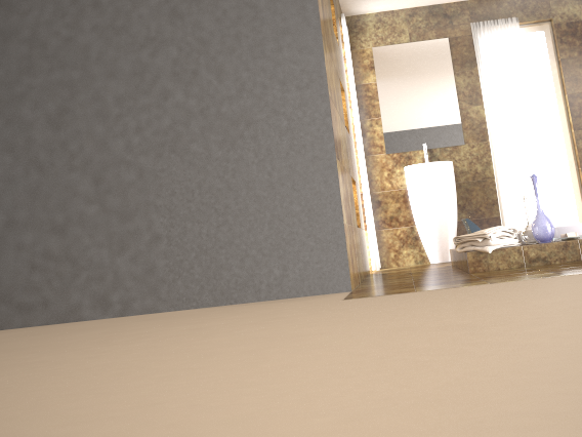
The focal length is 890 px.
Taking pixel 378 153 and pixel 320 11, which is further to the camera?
pixel 378 153

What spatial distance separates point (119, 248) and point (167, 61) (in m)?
1.08

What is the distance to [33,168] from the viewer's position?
17.0 ft

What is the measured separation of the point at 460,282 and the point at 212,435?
3351 millimetres

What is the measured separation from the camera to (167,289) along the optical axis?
16.6 feet

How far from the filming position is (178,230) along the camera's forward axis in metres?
5.05

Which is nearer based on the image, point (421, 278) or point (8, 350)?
point (8, 350)

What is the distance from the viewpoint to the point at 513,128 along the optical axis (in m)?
8.56

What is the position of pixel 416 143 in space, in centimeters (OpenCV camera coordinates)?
(123, -73, 869)

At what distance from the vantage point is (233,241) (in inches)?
197

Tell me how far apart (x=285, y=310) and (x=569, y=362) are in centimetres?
245

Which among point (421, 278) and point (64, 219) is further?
point (421, 278)

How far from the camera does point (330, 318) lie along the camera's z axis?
3.19 m

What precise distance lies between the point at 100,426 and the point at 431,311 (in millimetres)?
1667

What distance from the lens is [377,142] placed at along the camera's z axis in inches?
344

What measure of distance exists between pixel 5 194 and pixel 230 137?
4.35 feet

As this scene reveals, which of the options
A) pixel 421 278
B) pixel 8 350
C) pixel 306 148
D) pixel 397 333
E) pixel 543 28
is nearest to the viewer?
pixel 397 333

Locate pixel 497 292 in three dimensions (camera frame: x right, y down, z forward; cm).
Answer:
(79, 27, 350)

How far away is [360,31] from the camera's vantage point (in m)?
8.79

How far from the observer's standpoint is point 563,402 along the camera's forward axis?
1236mm

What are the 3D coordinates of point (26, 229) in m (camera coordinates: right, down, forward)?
(-1.49, 0.05, 5.16)

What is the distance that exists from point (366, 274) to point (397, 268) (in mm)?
1538

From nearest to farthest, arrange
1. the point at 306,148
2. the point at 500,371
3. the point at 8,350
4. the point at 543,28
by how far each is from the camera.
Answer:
the point at 500,371 → the point at 8,350 → the point at 306,148 → the point at 543,28
